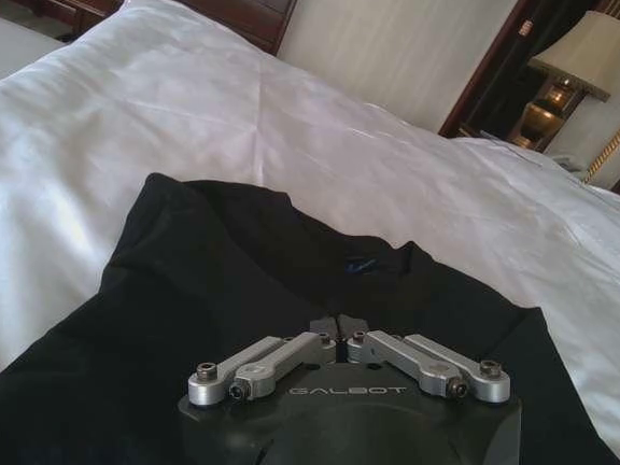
The black fabric located at (214,287) and pixel (306,295): which is further from the camera? Tell me briefly.
Pixel (306,295), by depth.

Check whether the distance from the camera to pixel (311,299) exceeds 200 mm. Write 1 for yes and 0 for no.
1

camera distance: pixel (448,69) less than pixel (483,318)? Write 1 for yes and 0 for no.
0

Need depth of pixel (485,75) from the camera. Use mm. Roughly is fine. Tell me briefly.
About 3310 mm.

what depth is pixel (8,358) at
Use mm. Roughly is fine. Tell me briefly.
I'd estimate 207 mm.

